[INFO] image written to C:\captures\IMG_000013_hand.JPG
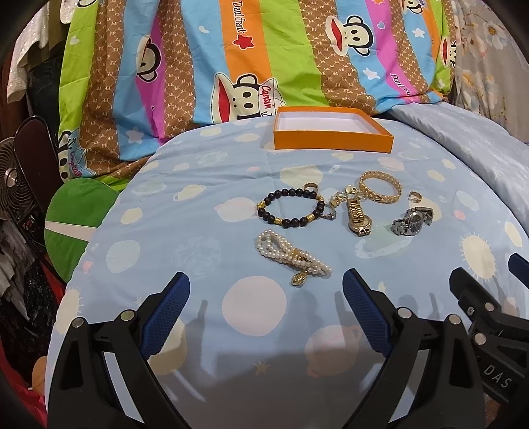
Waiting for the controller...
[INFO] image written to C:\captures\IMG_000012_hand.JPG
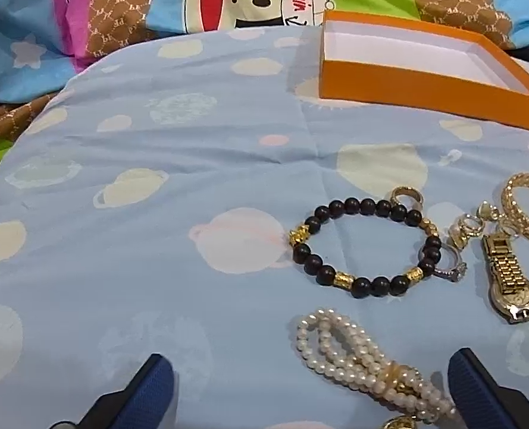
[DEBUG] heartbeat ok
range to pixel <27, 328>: 140 millimeters.
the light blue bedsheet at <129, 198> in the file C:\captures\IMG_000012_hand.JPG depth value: 198 millimeters.
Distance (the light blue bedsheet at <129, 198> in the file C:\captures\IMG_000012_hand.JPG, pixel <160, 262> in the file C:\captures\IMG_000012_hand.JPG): 54 millimeters.
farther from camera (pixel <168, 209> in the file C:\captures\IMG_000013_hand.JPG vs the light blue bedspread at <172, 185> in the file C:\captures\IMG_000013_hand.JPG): The light blue bedspread at <172, 185> in the file C:\captures\IMG_000013_hand.JPG.
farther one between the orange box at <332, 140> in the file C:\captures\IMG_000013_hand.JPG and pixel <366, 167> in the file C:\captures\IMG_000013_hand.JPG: The orange box at <332, 140> in the file C:\captures\IMG_000013_hand.JPG.
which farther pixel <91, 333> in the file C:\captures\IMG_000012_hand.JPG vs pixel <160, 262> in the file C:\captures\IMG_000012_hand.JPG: Pixel <160, 262> in the file C:\captures\IMG_000012_hand.JPG.
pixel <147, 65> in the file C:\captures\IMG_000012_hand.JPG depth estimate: 351 millimeters.
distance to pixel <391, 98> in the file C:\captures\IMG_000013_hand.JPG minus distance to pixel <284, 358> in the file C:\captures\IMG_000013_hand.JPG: 370 millimeters.
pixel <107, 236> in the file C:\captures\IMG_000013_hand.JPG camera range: 207 millimeters.
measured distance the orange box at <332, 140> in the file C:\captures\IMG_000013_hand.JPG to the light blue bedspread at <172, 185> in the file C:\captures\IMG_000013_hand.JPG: 257 millimeters.
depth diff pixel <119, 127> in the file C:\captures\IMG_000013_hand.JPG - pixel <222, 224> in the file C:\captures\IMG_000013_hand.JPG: 253 millimeters.
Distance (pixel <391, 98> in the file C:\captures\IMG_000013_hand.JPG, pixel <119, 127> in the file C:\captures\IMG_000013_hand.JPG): 843 millimeters.
